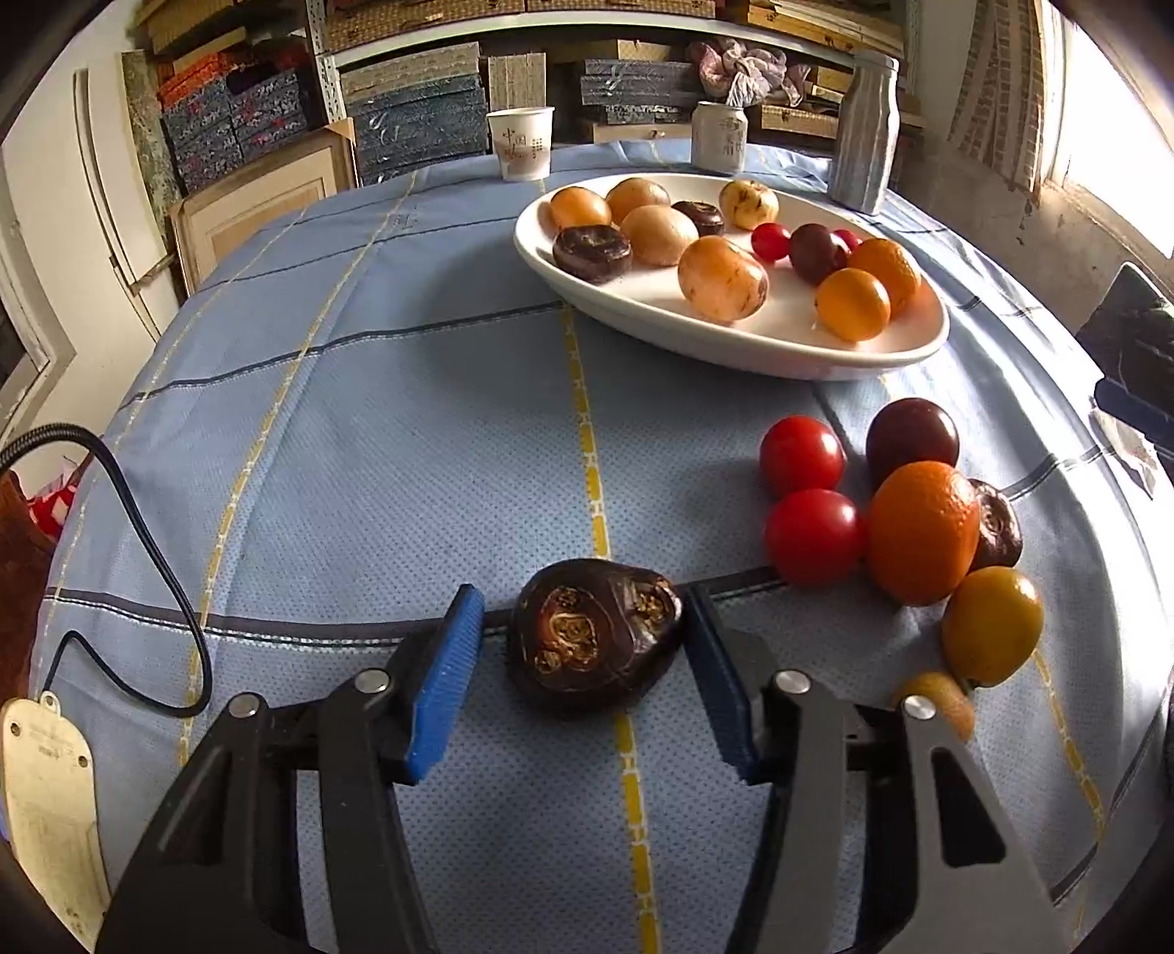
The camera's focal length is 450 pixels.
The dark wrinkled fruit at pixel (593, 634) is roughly 0.042 m across.
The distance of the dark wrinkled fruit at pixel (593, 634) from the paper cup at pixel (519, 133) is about 0.473 m.
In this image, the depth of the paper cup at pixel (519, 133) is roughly 0.357 m.
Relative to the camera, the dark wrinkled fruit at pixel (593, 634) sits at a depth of 0.101 m.
